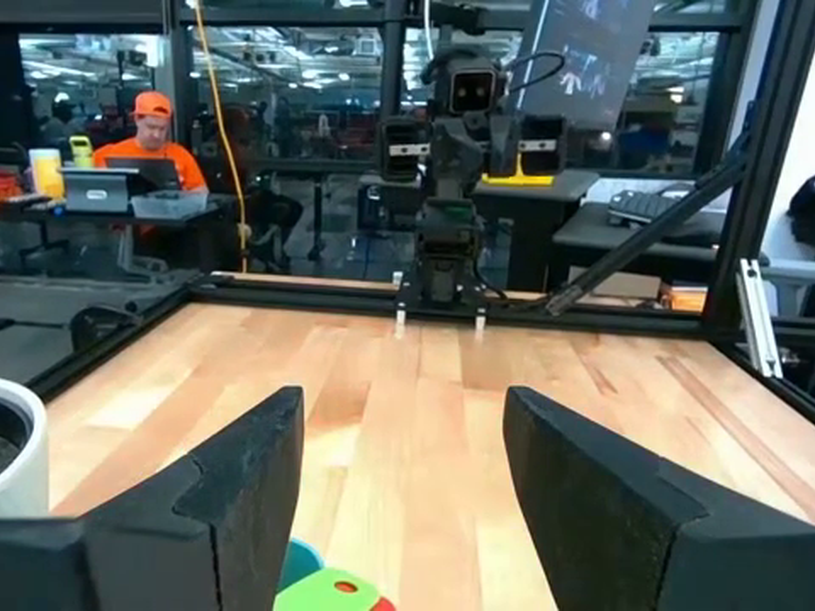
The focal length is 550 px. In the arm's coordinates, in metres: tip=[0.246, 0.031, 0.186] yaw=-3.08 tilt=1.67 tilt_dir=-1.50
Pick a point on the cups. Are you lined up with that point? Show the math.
Cups: at (331, 588)
Going straight down, the gripper lands: below the image
Offset right in the image ≈ -0.013 m
Offset up in the image ≈ 0.089 m
Image right, in the arm's axes = (cos(yaw), sin(yaw)) = (cos(-3.08), sin(-3.08)) = (-0.998, -0.062)
Image up, in the arm's axes = (-sin(yaw), cos(yaw)) = (0.062, -0.998)
Move = offset right × image right + offset up × image up = -0.013 × (-0.998, -0.062) + 0.089 × (0.062, -0.998) = (0.018, -0.088) m
New position = tip + move = (0.246, 0.031) + (0.018, -0.088) = (0.264, -0.057) m
Distance to move = √(0.018² + (-0.088)²) = 0.090 m
Lined up (within 0.02 m)? 0.090 ≥ 0.02, so no
